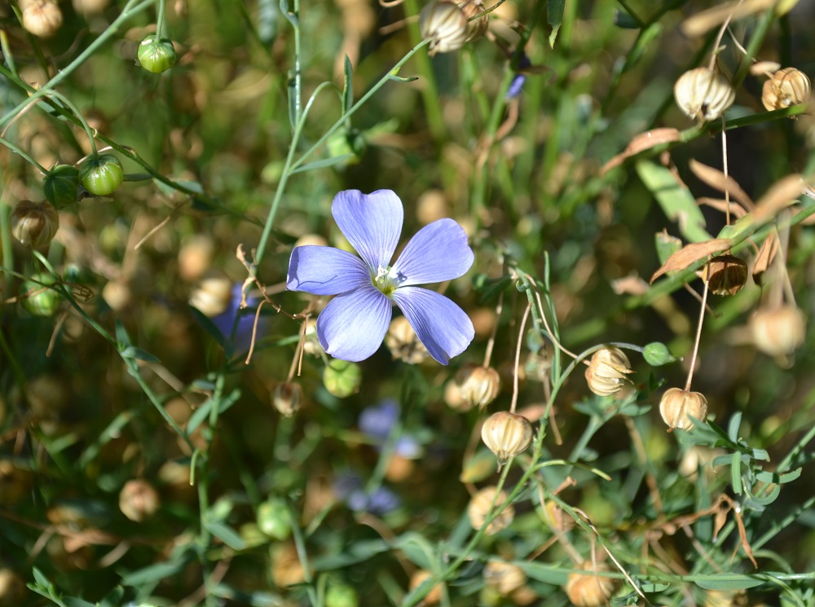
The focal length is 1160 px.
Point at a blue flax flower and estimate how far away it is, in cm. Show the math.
Position in the image: (385, 279)
Edge pixels: (295, 247), (471, 322)
Apparent size = sqrt((471 - 295)**2 + (322 - 247)**2) = 191 px
True size ~ 2.4 cm
Distance = focal length * true size / apparent size = 1160 * 2.4 / 191 = 14.6 cm
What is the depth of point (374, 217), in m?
0.152
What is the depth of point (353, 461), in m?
0.192
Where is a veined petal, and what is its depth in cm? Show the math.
Position in the image: (435, 322)
Edge pixels: (400, 287), (464, 349)
Apparent size = sqrt((464 - 400)**2 + (349 - 287)**2) = 89 px
True size ~ 1.1 cm
Distance = focal length * true size / apparent size = 1160 * 1.1 / 89 = 14.3 cm
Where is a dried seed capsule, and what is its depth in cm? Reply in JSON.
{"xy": [703, 94], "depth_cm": 14.6}
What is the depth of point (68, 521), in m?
0.166
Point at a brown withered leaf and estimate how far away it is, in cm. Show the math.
Position in the image: (692, 255)
Edge pixels: (651, 276), (729, 239)
Apparent size = sqrt((729 - 651)**2 + (276 - 239)**2) = 86 px
True size ~ 1.1 cm
Distance = focal length * true size / apparent size = 1160 * 1.1 / 86 = 14.8 cm
